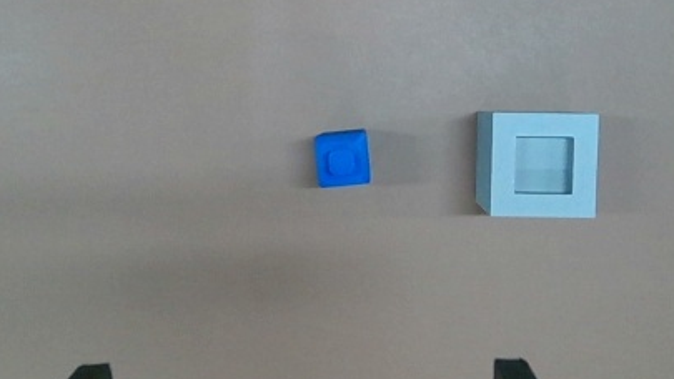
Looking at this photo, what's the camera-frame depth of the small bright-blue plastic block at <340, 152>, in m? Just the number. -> 0.562
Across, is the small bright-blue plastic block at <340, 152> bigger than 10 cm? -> no
